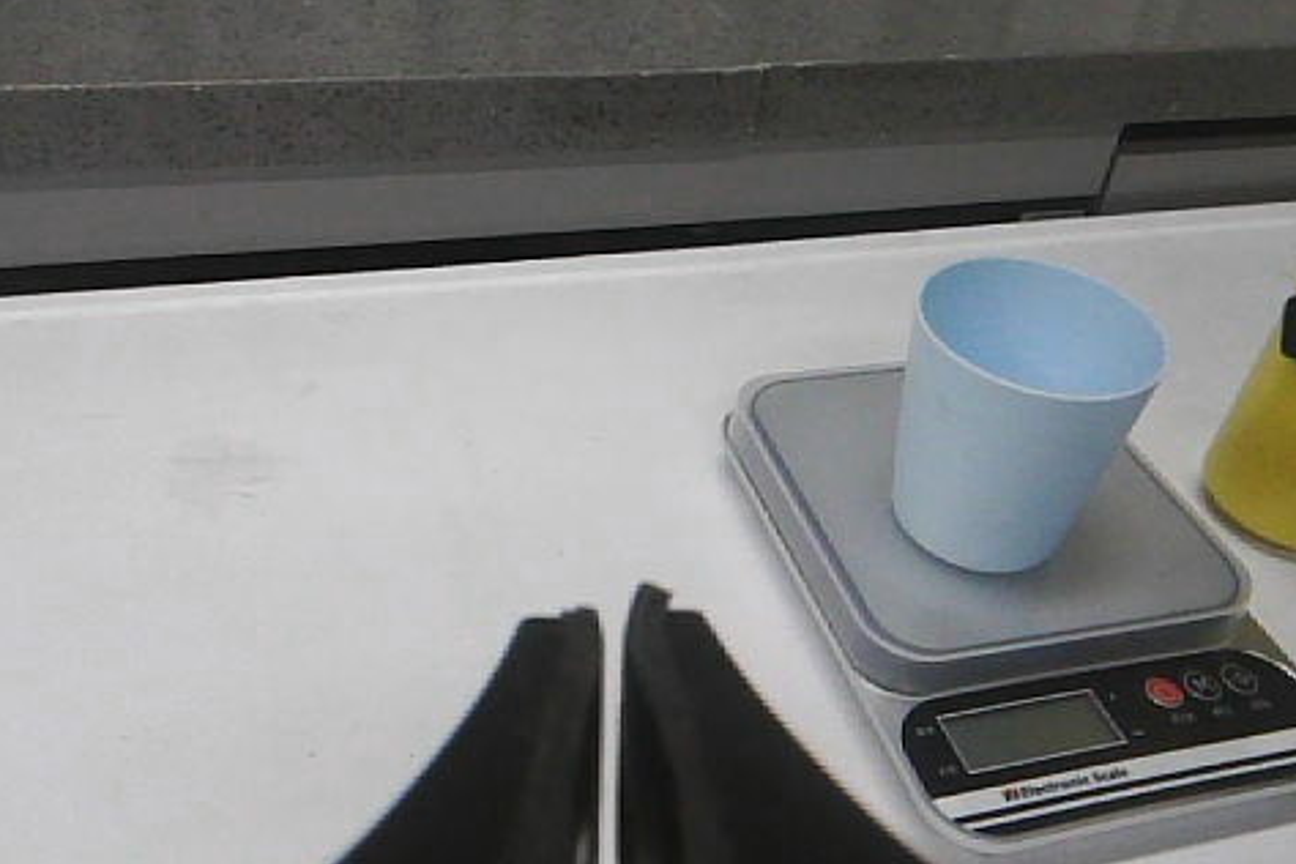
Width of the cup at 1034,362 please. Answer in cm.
around 6.4 cm

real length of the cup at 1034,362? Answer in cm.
around 10.0 cm

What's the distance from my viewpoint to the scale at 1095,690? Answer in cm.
around 42.2 cm

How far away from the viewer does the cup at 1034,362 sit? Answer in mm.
around 447 mm

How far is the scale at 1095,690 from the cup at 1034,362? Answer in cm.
around 10.7 cm

